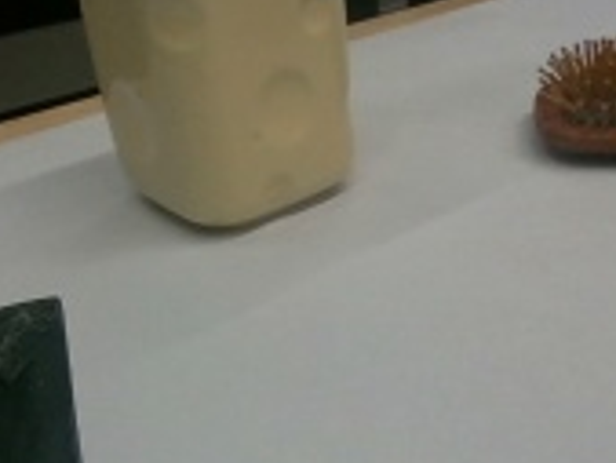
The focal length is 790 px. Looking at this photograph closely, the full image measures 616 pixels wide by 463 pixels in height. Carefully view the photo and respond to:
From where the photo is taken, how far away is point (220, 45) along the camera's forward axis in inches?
11.27

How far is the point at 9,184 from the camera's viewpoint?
0.396 metres

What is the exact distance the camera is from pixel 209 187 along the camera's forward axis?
1.017 feet

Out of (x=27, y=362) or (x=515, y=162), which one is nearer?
(x=27, y=362)

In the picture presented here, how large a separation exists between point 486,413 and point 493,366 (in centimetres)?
2.2

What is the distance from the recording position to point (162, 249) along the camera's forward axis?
0.319 metres

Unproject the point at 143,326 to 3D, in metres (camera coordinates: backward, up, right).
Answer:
(-0.271, -0.032, -0.054)

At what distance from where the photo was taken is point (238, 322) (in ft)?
0.878

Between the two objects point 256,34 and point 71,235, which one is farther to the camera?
point 71,235

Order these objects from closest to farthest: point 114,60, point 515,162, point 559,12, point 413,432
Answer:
point 413,432, point 114,60, point 515,162, point 559,12

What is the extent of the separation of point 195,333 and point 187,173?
72 mm

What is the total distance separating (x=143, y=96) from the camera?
0.306m

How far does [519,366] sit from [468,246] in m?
0.075

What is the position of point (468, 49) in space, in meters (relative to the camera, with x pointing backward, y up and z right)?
(-0.530, 0.120, 0.108)

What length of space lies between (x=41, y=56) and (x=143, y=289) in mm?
1647

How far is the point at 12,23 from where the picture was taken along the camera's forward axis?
5.963 ft

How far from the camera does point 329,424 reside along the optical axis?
8.52 inches

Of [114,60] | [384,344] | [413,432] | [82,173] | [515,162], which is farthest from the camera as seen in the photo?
[82,173]

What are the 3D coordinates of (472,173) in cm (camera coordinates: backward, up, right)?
(-35.5, 2.6, 7.4)

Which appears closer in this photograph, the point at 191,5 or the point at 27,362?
the point at 27,362

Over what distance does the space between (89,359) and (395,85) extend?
0.282m

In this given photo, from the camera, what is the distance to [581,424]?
204 millimetres

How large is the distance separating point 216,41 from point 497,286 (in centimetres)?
12.9
